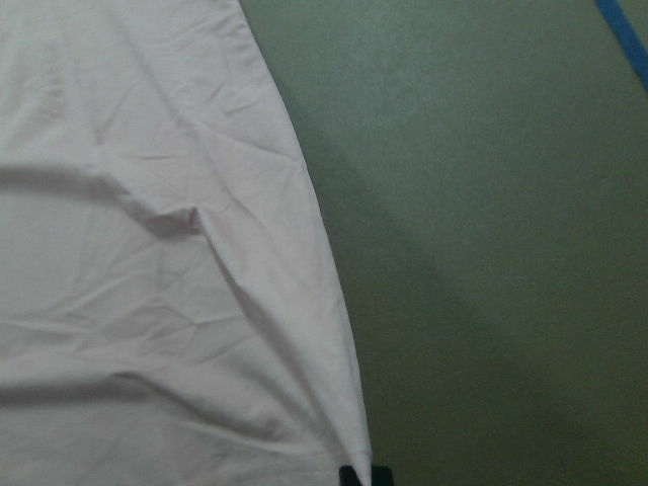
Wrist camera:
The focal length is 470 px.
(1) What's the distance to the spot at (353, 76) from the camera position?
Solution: About 0.260m
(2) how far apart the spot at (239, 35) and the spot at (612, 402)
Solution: About 0.271m
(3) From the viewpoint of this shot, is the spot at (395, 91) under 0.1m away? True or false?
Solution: False
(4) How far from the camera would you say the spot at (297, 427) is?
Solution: About 0.216m
